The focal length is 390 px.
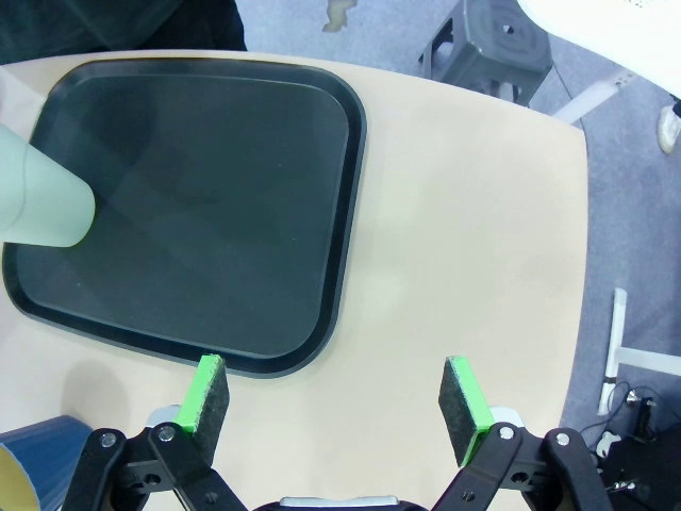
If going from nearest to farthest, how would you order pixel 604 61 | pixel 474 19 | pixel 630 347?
pixel 474 19 → pixel 630 347 → pixel 604 61

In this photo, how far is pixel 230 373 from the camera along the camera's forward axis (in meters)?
0.291

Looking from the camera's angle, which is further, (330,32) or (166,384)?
(330,32)

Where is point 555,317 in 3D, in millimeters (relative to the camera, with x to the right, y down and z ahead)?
(203, 49, 322)

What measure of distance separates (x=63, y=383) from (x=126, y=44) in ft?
1.198

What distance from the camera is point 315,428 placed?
30.4 centimetres

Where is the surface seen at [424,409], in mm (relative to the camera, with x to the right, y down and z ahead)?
(71, 124, 310)

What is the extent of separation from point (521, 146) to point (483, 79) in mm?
770

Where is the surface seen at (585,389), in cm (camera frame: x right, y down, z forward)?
(90.1, 45.4, 116.3)

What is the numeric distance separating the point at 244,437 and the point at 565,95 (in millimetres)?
1582

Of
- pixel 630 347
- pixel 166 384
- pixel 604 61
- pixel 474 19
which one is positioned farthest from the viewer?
pixel 604 61

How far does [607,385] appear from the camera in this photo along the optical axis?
1140 mm

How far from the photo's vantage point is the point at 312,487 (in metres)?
0.301

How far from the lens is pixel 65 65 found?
309 mm

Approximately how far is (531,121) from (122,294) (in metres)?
0.418

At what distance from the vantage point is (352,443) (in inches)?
12.02

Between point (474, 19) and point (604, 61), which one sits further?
point (604, 61)

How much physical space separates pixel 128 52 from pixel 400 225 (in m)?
0.328

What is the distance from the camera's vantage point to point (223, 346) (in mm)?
302

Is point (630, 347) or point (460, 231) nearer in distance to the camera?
point (460, 231)

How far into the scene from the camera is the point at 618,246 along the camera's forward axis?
1.194m

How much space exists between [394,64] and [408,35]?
15.0 centimetres

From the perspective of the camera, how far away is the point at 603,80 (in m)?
0.550
